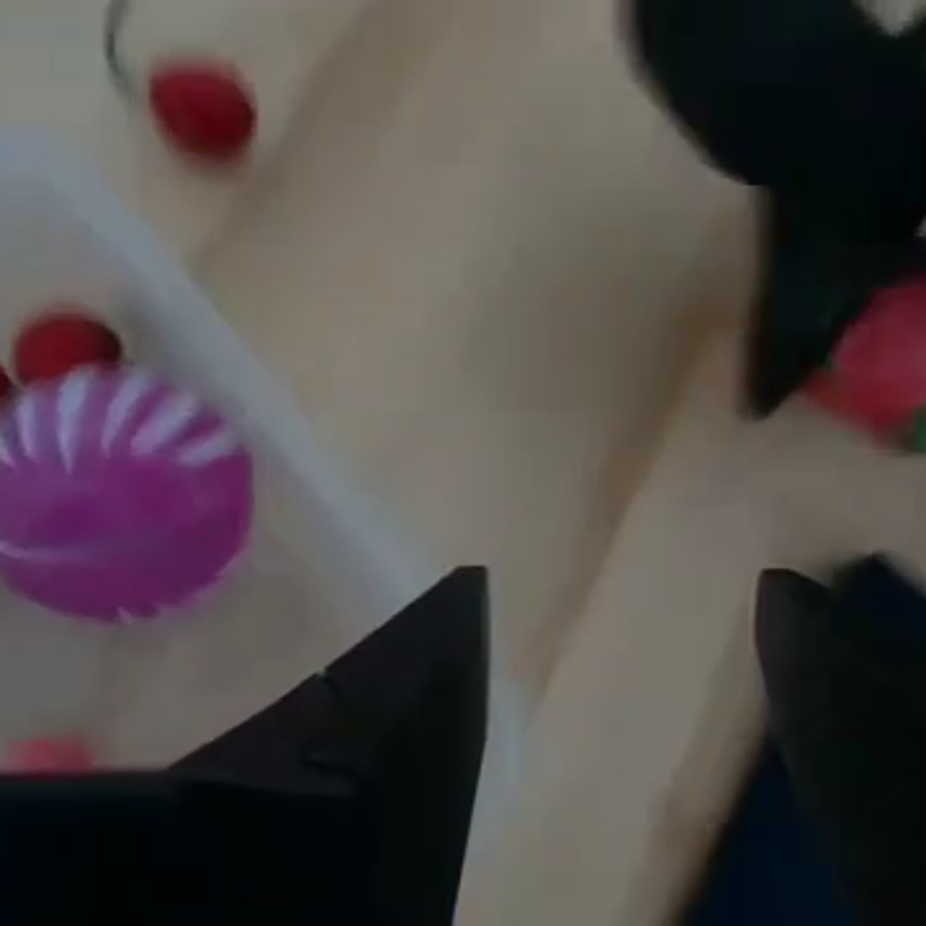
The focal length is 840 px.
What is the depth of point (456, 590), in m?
0.10
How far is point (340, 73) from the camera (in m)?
0.24
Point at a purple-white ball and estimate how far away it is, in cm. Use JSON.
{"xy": [117, 461], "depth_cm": 16.4}
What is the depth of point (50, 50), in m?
0.22
